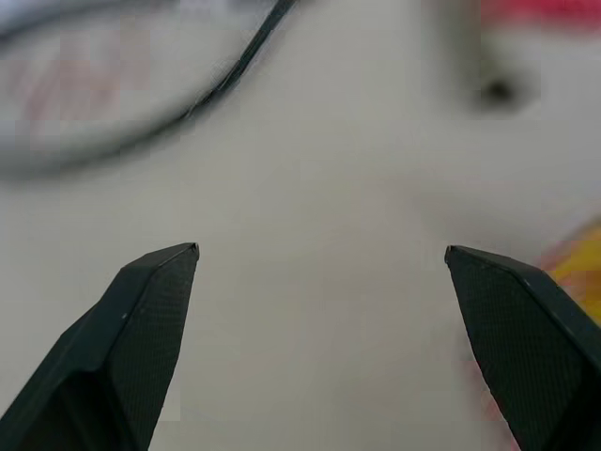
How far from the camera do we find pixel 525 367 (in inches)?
2.66

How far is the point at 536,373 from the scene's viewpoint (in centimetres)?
6.5

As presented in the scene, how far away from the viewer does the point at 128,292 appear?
6.7cm

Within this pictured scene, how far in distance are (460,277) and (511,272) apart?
0.02 meters

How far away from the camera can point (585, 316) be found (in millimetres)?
62

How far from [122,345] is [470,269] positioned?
78 mm

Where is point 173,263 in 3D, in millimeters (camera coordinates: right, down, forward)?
(-27, 8, 81)

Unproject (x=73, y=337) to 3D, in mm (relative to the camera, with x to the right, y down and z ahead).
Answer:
(-36, 18, 59)

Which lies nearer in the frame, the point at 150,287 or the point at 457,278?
the point at 150,287

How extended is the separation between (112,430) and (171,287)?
28mm

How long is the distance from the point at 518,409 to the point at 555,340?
17 millimetres

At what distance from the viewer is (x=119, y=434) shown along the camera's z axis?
6.2 cm

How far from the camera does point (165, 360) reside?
0.248 ft

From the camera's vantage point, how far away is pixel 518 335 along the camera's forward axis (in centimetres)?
7.0

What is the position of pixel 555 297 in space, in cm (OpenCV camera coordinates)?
(4.6, 1.3, 6.6)

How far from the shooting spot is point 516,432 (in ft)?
0.23

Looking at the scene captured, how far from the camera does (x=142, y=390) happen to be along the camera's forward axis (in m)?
0.07
